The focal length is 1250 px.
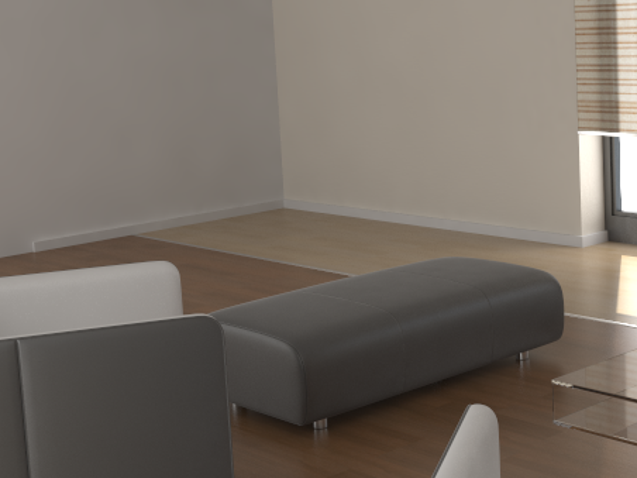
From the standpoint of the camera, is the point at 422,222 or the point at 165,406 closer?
the point at 165,406

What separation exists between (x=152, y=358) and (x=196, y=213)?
5546 millimetres

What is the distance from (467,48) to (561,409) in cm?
415

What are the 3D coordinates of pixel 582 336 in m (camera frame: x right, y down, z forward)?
(1.08, 0.40, 5.04)

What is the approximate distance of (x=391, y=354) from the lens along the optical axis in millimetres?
4190

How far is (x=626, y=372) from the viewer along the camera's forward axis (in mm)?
3504

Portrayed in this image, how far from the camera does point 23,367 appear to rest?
9.53ft

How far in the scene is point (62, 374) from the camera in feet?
9.60

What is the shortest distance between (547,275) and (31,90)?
403 centimetres

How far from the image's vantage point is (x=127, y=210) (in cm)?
815

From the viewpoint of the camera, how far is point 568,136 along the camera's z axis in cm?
681

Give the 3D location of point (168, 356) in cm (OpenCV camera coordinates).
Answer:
(-35, 27, 298)

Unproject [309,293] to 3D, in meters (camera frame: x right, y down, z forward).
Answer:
(-0.03, 0.20, 4.56)

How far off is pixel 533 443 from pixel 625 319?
5.10 feet

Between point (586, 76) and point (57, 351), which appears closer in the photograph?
point (57, 351)

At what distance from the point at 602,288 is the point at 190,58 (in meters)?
3.60

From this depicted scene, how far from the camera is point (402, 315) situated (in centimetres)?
426

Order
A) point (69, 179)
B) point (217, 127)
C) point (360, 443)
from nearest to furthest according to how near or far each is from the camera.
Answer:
point (360, 443) → point (69, 179) → point (217, 127)

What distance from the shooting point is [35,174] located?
25.4ft

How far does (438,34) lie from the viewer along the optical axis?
24.5ft

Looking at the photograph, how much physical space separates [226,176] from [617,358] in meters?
5.24

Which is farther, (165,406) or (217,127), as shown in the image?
(217,127)

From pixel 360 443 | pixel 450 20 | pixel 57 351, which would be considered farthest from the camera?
pixel 450 20
